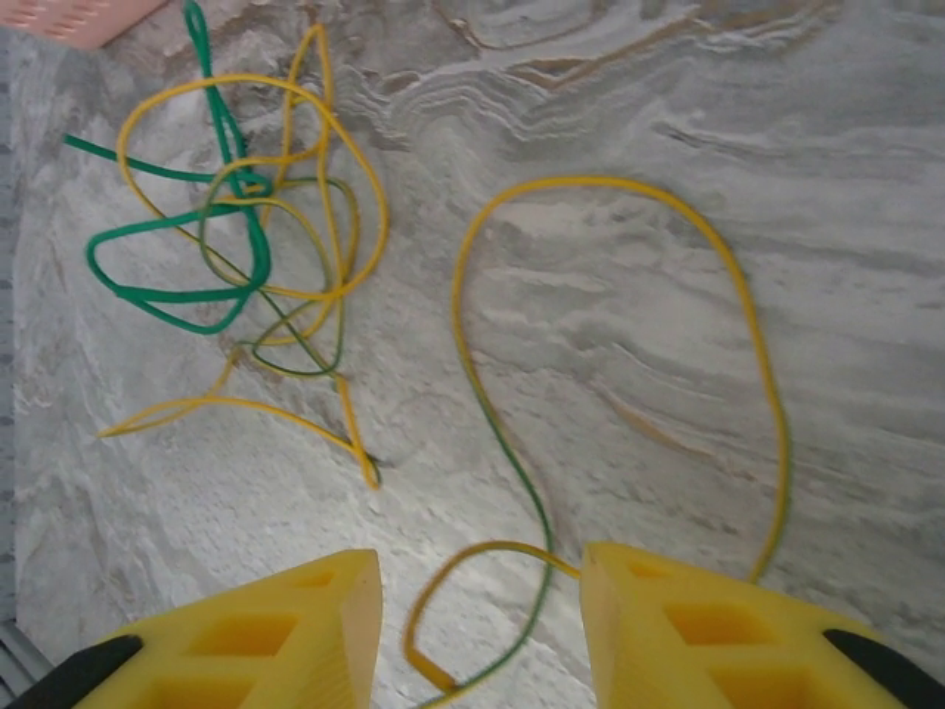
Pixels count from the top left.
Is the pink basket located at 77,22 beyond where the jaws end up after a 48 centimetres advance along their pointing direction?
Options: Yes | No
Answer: No
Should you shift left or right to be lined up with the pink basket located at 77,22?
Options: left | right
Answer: left
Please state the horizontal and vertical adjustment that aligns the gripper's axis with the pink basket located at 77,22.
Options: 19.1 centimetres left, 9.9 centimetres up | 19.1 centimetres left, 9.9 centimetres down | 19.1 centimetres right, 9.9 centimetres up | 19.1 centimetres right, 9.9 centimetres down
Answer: 19.1 centimetres left, 9.9 centimetres up
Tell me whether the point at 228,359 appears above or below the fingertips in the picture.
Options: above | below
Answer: above
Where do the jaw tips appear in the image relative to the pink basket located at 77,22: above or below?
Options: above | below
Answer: below
